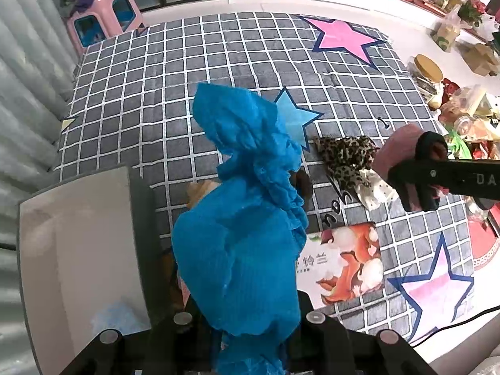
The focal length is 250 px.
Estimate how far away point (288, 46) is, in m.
0.441
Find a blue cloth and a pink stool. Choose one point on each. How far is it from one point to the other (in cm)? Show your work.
Blue cloth: at (239, 244), depth ≈ 7.8 cm
Pink stool: at (104, 22), depth ≈ 81.2 cm
Difference across the image ≈ 120.3 cm
Depth difference = 81.2 - 7.8 = 73.4 cm
Distance = sqrt(difference across the image^2 + depth difference^2) = sqrt(120.3^2 + 73.4^2) = 140.9 cm
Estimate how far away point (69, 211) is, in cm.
32.9
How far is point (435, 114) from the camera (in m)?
0.498
